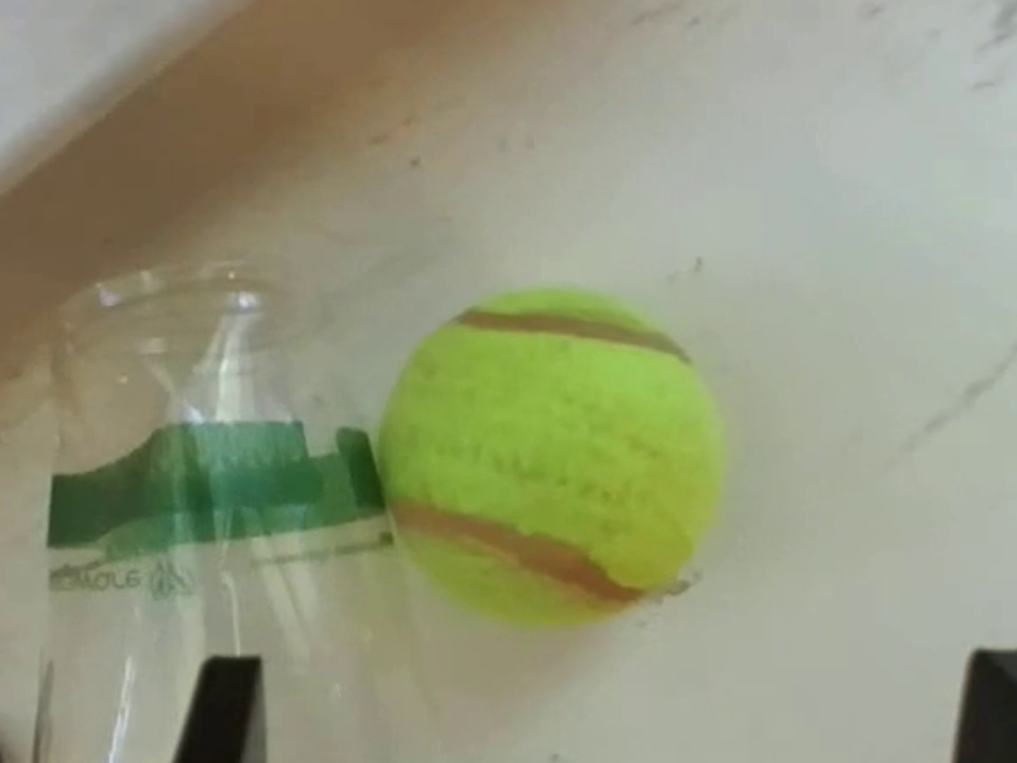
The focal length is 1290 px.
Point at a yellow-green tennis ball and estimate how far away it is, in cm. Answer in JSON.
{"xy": [553, 454], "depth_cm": 21.0}
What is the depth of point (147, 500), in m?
0.22
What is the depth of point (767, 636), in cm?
27.5
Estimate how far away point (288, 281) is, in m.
0.27
